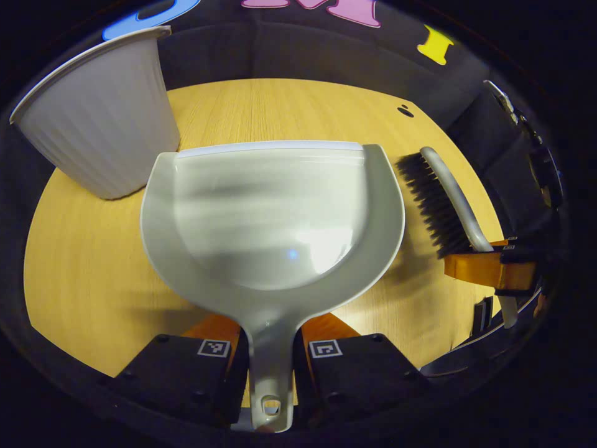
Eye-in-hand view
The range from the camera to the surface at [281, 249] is 14 cm.
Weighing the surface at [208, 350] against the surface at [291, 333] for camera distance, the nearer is the surface at [208, 350].
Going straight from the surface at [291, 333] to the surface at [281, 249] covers 7 cm.
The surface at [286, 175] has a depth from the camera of 15 cm.
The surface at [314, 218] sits 15 cm from the camera.
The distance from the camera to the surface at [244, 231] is 14 cm.
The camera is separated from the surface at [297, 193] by 15 cm.
